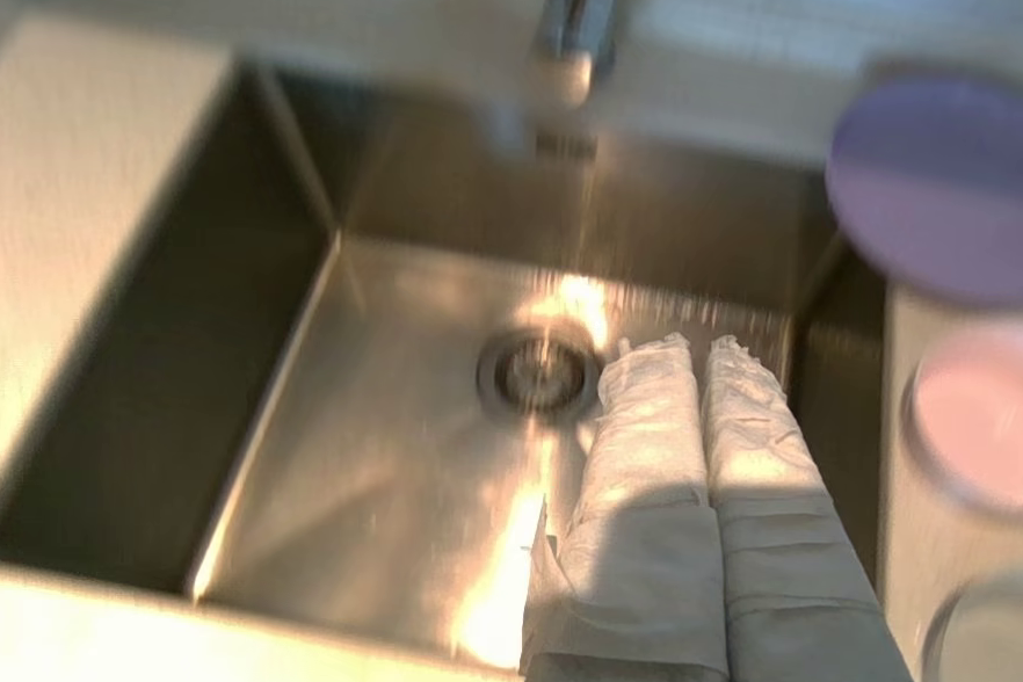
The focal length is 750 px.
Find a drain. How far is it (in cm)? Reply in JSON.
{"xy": [537, 362], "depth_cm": 72.5}
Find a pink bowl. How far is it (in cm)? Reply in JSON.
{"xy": [1011, 412], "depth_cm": 48.2}
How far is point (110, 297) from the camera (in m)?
0.471
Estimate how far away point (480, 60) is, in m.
0.553
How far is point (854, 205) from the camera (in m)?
0.504
